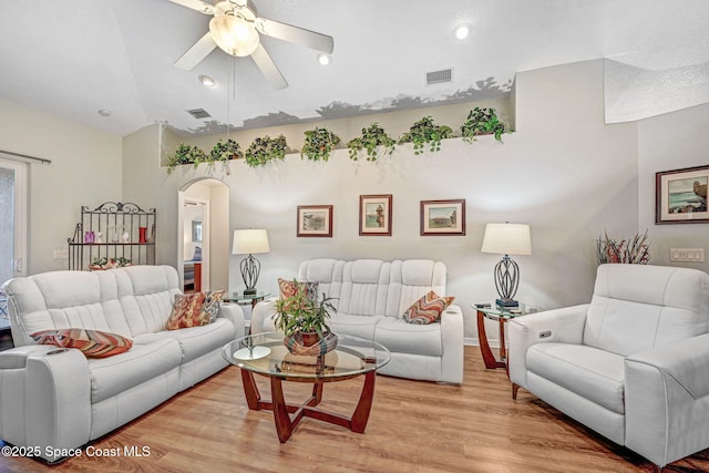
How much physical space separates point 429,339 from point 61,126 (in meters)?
5.56

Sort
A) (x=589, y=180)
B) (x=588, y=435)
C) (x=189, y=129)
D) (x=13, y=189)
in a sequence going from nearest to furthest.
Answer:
(x=588, y=435)
(x=589, y=180)
(x=13, y=189)
(x=189, y=129)

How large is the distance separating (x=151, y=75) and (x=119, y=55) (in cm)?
36

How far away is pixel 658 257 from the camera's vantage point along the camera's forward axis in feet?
10.1

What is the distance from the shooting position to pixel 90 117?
452cm

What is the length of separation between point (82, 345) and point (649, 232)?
192 inches

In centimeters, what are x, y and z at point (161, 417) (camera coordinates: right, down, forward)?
(-137, 128, 223)

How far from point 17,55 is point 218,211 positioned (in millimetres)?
3504

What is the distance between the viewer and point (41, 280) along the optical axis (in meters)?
2.27

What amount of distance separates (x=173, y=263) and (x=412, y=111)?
430cm

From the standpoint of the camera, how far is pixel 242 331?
130 inches

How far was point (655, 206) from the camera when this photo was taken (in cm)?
309

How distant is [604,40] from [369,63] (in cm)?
235

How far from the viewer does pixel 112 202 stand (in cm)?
504

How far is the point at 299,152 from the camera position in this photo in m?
4.59

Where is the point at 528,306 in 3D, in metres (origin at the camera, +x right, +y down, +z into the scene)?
(1.74, 0.70, 3.12)

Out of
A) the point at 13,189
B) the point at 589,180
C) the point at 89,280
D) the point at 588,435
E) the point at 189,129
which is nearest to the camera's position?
the point at 588,435

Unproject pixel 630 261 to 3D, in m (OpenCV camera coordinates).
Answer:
(2.75, 0.25, 3.12)

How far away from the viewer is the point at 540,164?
3.49m

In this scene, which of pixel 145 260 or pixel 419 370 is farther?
pixel 145 260

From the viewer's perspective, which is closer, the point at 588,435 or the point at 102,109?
the point at 588,435

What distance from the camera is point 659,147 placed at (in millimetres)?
3051
